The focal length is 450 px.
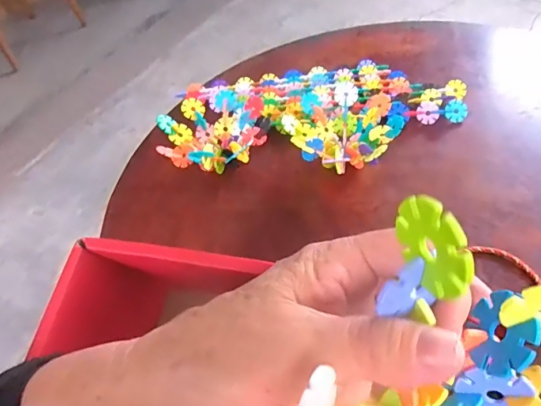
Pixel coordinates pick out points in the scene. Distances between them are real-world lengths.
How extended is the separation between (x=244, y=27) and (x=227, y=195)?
149.1cm

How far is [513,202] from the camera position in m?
0.495

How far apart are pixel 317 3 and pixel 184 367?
2.012 meters

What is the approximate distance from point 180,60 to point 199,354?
1808 mm

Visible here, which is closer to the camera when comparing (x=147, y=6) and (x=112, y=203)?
(x=112, y=203)

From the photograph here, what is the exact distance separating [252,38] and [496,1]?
3.348 ft

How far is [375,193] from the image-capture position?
545 mm

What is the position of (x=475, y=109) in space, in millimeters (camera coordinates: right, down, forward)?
(297, -135, 612)

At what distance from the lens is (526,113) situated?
59.0 centimetres

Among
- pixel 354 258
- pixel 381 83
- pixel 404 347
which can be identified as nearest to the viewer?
pixel 404 347

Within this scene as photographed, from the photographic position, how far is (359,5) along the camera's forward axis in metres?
1.856

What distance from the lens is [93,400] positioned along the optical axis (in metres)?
0.171

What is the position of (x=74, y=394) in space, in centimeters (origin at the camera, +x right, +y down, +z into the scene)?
(-7.1, 7.0, 17.5)

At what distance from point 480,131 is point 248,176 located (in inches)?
12.78

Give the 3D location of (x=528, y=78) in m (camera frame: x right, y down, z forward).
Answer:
(0.404, -0.196, 0.653)

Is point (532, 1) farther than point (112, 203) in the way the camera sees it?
Yes

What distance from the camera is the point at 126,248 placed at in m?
0.280

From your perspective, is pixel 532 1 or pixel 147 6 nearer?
pixel 532 1

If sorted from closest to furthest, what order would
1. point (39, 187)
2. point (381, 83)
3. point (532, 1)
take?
point (381, 83) < point (39, 187) < point (532, 1)

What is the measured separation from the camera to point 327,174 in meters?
0.574

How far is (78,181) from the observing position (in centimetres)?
152.6

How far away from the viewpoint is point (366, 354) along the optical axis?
14.0 centimetres

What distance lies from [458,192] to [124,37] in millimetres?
1813
